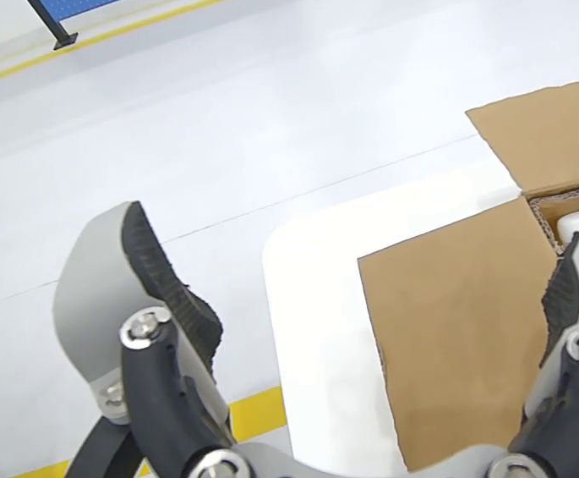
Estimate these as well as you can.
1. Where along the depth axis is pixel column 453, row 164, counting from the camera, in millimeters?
Roughly 1272 millimeters.
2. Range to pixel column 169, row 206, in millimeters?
Roughly 1523 millimeters.
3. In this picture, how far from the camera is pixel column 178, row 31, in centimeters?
Roughly 232.2 centimeters.
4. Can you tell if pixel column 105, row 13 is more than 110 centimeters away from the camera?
Yes.
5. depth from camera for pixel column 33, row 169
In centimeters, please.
Roughly 188.4 centimeters.
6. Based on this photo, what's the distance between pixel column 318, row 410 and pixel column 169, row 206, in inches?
Roughly 49.9 inches.
